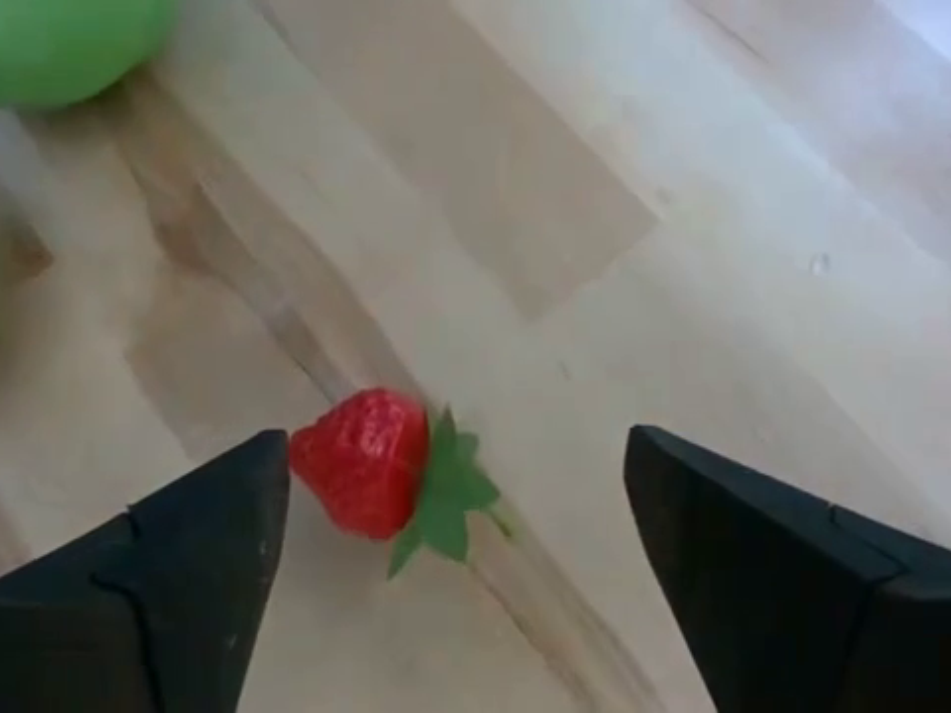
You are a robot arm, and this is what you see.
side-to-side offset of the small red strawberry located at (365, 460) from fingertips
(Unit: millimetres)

Left by 20 mm.

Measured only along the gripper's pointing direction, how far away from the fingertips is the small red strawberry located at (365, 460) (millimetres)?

About 19 mm.

